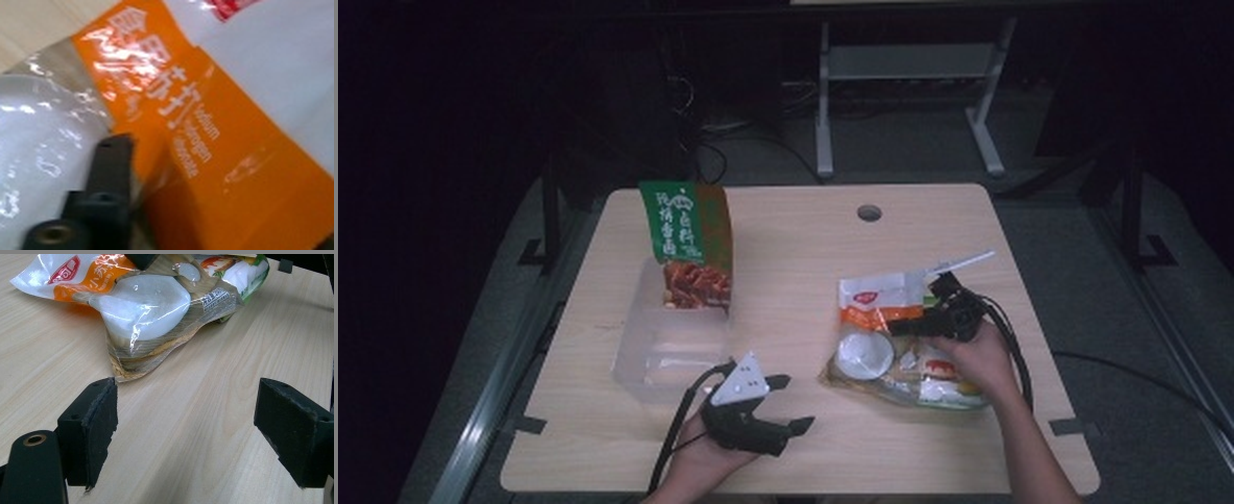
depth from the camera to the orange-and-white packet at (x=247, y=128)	8 cm.
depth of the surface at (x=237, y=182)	8 cm.
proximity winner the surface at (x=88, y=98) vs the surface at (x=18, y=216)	The surface at (x=18, y=216).
